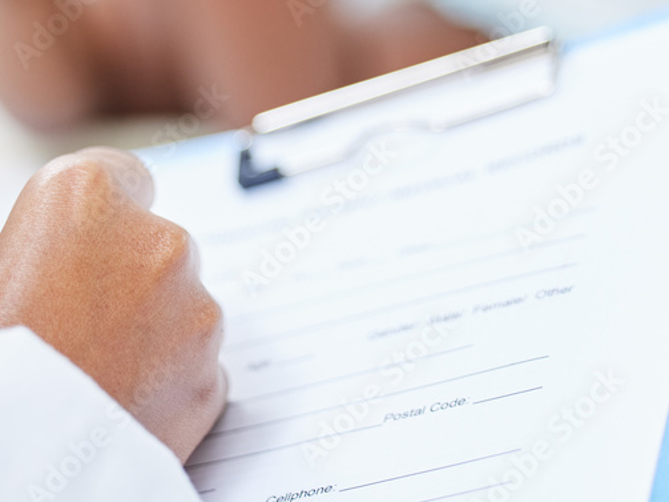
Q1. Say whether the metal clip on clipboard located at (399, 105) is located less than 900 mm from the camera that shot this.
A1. Yes

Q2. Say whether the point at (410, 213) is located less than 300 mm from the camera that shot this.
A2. No

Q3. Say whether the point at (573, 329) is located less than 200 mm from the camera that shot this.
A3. No

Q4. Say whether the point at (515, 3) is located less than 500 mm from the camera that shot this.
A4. No

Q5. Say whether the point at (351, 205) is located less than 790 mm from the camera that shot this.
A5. Yes

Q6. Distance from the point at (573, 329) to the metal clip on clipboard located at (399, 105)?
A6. 108 mm

